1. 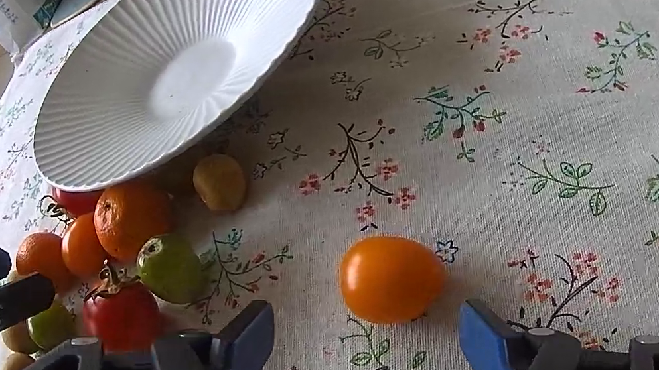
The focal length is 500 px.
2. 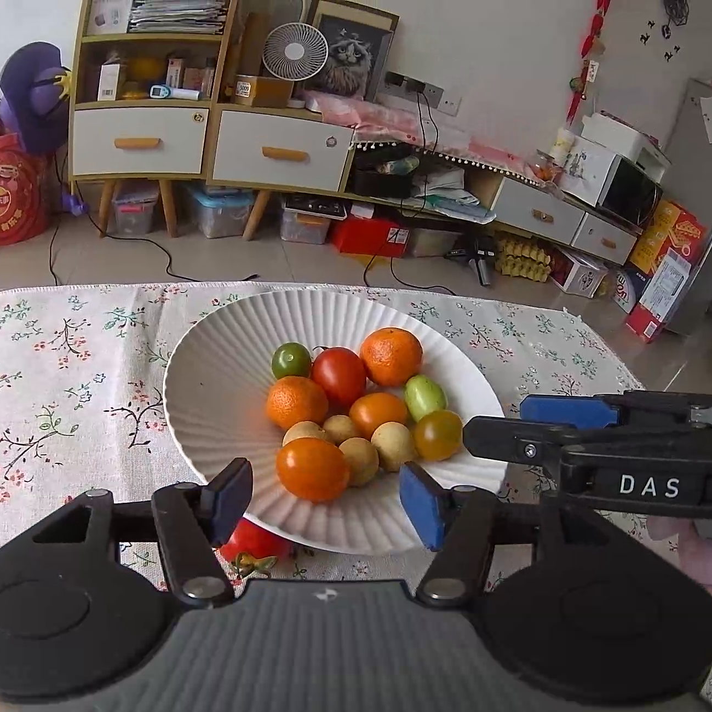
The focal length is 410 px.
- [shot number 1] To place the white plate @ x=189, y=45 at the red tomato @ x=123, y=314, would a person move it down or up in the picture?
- Down.
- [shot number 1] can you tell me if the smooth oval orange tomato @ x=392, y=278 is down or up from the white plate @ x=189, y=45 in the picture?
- Down.
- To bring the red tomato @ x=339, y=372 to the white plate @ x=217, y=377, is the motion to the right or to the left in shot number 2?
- Left.
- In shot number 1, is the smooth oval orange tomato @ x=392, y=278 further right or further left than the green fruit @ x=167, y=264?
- Right.
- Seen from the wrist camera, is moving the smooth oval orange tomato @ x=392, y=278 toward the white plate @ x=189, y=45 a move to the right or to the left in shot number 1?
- Left.
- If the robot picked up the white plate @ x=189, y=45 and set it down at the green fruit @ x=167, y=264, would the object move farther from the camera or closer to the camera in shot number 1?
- Closer.
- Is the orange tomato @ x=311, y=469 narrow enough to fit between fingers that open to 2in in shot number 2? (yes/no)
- Yes.
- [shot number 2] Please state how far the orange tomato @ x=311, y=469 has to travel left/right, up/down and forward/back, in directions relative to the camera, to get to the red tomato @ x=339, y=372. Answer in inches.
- 0.6in right, 1.8in up, 2.8in forward.
